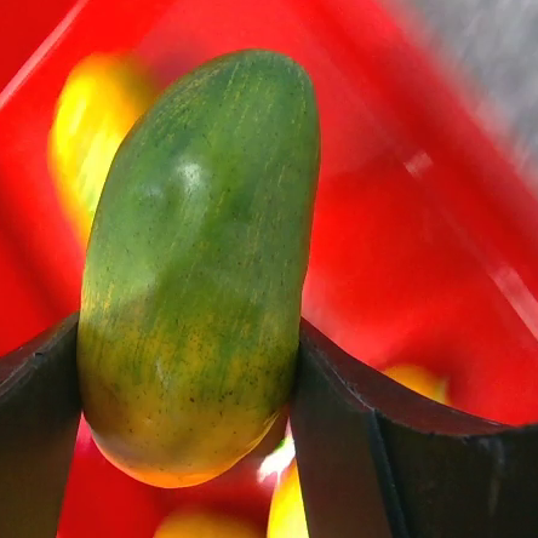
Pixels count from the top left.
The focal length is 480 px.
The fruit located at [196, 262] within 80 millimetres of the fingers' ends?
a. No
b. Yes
b.
